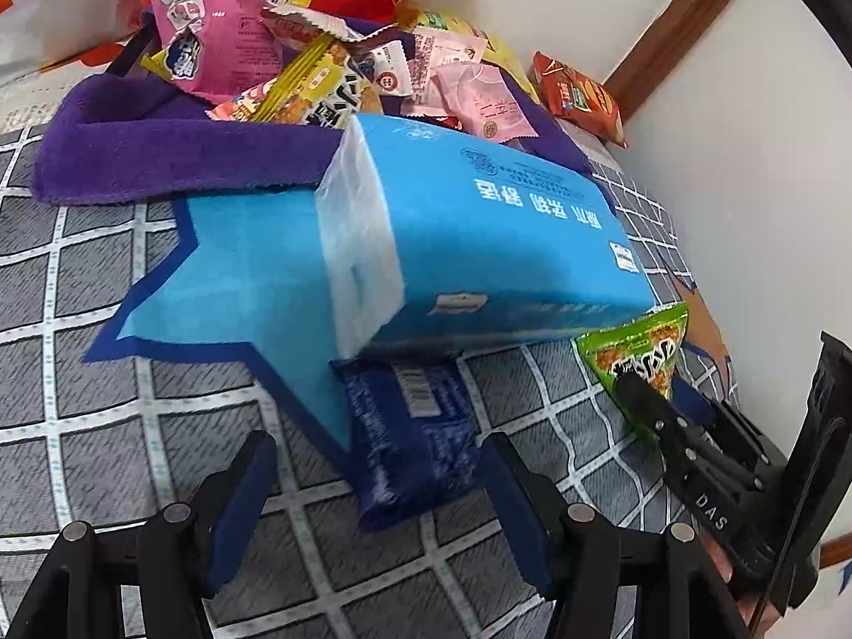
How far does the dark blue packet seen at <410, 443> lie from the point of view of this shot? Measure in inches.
4.7 inches

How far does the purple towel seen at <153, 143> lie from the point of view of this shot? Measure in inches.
4.5 inches

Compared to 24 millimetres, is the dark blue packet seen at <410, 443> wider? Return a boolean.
True

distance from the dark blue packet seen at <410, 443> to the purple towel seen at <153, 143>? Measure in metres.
0.151 metres

